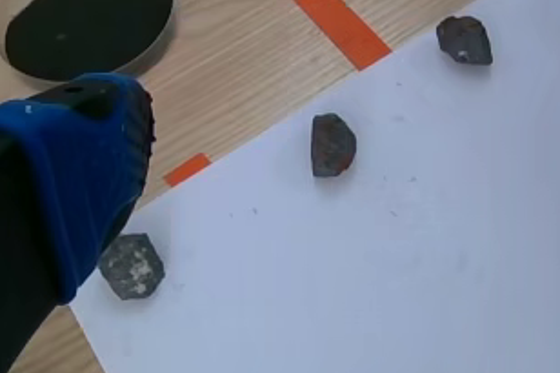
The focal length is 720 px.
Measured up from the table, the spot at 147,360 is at 0.0 in.
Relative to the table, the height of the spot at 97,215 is 7.2 in.
